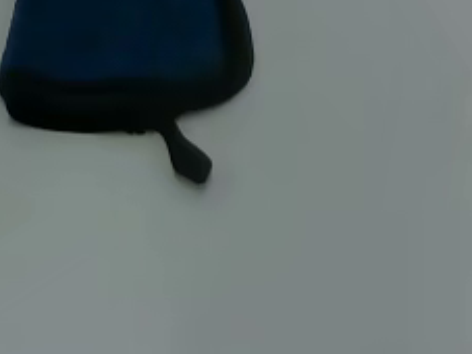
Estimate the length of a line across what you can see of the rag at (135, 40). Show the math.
Real size ≈ 11.3 cm
Opposite edges: (10, 25), (251, 55)
Size in pixels = √((251 - 10)² + (55 - 25)²) = 243 px
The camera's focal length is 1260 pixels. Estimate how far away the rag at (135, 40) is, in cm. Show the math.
Distance = focal length · real size / size in pixels = 1260 · 11.3 / 243 = 58.6 cm
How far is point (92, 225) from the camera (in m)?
0.544
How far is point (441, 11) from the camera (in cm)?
60.1
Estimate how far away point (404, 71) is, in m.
0.582
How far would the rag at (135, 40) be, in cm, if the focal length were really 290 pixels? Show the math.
Distance = focal length · real size / size in pixels = 290 · 11.3 / 243 = 13.5 cm
